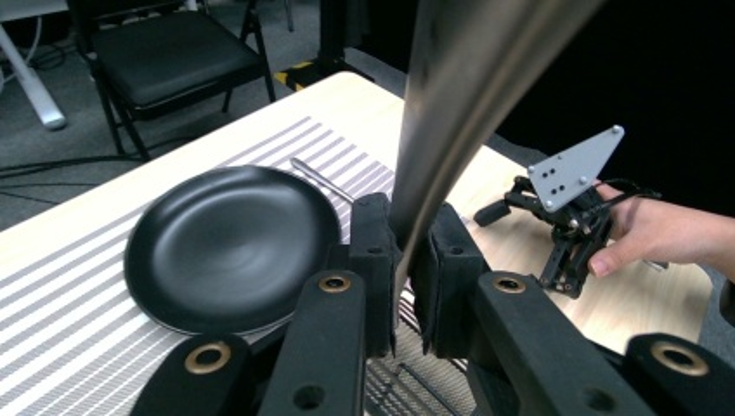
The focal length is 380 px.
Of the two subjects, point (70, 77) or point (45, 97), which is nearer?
point (45, 97)

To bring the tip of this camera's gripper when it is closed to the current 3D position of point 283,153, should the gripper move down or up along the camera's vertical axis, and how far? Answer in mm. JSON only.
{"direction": "up", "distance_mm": 81}

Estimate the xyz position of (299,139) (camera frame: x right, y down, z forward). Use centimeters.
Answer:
(-9.6, -9.6, 52.7)

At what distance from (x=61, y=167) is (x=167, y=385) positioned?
1602 millimetres

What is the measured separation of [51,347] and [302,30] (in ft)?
6.60

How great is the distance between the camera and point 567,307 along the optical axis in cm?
38.8

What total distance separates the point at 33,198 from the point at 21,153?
9.62 inches

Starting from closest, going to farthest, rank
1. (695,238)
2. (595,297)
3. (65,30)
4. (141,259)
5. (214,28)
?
(695,238), (141,259), (595,297), (214,28), (65,30)

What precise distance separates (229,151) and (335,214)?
193 millimetres

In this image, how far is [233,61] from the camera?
102.9cm

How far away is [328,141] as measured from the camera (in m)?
0.53

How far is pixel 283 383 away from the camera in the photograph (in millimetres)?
49

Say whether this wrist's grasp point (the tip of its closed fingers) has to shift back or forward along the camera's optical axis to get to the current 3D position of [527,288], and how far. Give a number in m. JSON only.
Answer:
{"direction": "back", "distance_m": 0.044}

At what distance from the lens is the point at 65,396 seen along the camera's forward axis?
29.9cm

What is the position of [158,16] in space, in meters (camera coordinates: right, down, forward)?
(-0.654, -0.600, 1.166)

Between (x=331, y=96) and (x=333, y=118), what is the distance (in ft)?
0.20

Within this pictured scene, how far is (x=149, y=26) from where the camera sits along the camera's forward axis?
1.11 meters

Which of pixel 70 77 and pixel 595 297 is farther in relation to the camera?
pixel 70 77

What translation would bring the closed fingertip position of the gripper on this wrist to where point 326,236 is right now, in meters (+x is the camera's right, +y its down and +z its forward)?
(-0.053, 0.022, 0.286)

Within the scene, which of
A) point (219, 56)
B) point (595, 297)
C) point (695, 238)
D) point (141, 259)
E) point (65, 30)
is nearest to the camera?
point (695, 238)

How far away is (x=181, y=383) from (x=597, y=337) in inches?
16.51

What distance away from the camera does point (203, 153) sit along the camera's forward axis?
493 millimetres

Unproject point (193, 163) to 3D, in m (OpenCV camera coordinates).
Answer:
(-0.223, -0.057, 0.479)

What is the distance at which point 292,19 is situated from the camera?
2025 mm

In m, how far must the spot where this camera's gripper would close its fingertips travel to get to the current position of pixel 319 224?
0.30

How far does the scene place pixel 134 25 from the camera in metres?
1.11

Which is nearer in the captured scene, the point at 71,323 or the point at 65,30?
the point at 71,323
